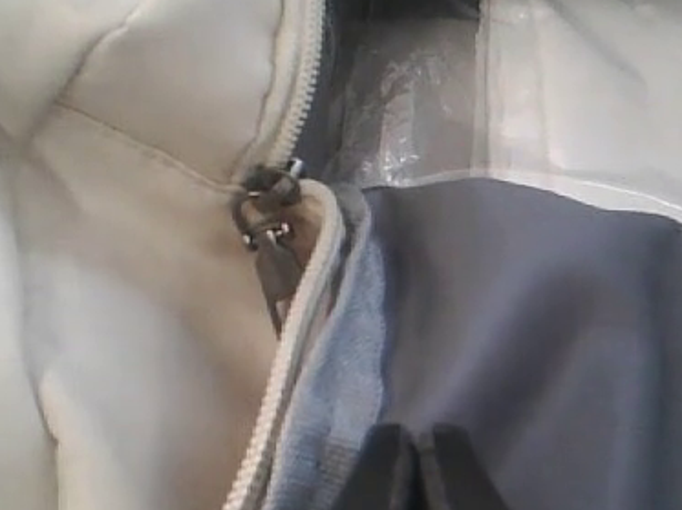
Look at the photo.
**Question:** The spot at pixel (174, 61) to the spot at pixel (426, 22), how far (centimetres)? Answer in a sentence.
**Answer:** The distance separating the spot at pixel (174, 61) and the spot at pixel (426, 22) is roughly 19.5 cm.

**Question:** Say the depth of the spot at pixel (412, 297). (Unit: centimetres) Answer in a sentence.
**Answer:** The spot at pixel (412, 297) appears at a camera distance of 16.9 cm.

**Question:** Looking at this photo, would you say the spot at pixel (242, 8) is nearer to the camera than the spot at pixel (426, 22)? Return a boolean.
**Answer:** True

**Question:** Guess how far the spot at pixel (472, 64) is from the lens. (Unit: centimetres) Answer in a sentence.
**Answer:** Along the camera's viewing axis, the spot at pixel (472, 64) is 31.0 cm out.

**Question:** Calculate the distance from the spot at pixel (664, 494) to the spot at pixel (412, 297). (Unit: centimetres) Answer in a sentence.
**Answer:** The direct distance between the spot at pixel (664, 494) and the spot at pixel (412, 297) works out to 5.8 cm.

